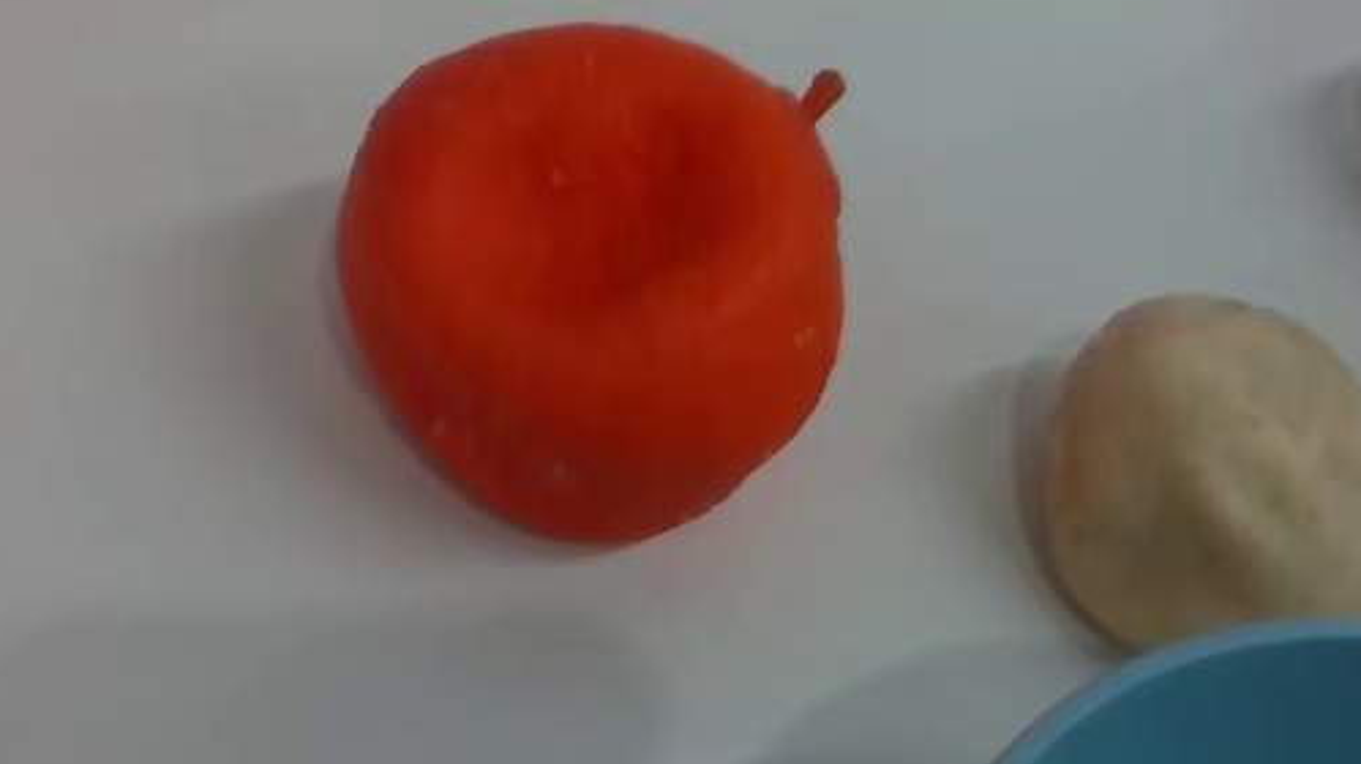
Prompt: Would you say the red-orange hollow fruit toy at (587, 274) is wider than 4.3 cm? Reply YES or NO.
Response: YES

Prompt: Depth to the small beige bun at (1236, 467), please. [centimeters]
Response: 26.7

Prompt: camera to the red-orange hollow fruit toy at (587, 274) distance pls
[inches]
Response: 9.8

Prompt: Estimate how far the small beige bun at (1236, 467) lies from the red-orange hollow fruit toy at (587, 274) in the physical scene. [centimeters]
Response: 10.9

